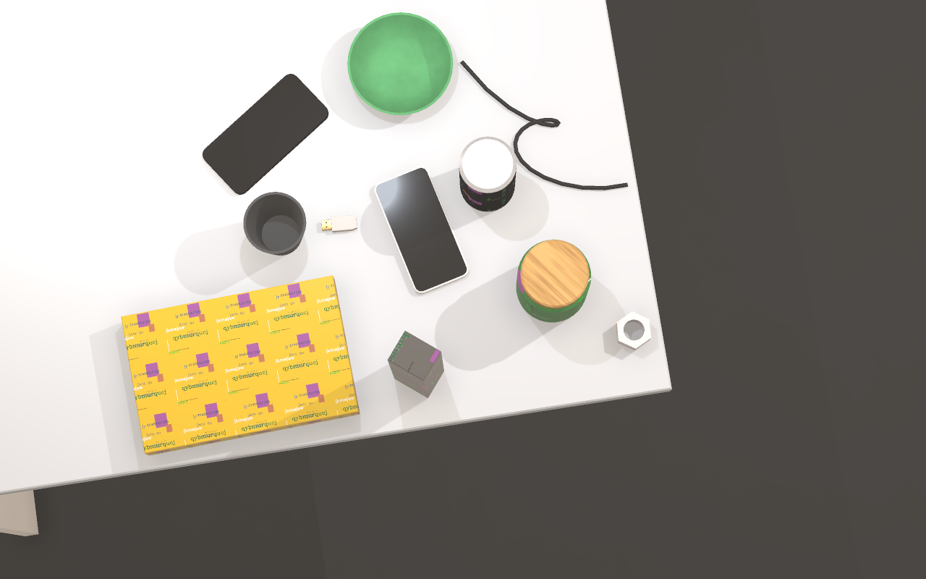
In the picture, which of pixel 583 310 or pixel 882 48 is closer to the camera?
pixel 583 310

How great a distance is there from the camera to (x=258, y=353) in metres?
2.44

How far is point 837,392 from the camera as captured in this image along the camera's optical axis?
122.97 inches

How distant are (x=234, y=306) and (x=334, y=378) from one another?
0.14 m

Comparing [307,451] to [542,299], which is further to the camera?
[307,451]

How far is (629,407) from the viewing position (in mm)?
3123

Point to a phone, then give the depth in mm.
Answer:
(421, 230), 2486 mm

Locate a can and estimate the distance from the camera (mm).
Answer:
(487, 174), 2379 mm

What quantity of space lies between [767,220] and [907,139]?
25.0 centimetres

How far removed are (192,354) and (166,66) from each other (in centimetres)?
36.0

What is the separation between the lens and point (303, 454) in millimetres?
3116

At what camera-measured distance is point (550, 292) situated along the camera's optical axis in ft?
7.78

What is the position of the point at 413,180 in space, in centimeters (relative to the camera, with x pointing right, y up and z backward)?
(-5.9, 13.0, -249.5)

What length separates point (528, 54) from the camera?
8.287 ft

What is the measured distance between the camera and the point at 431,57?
8.263 ft

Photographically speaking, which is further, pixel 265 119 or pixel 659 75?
pixel 659 75

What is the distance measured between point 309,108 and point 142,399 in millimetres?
402

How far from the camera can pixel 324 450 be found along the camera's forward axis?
3.12 metres

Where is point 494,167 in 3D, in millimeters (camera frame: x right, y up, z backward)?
(36, 139, -2380)
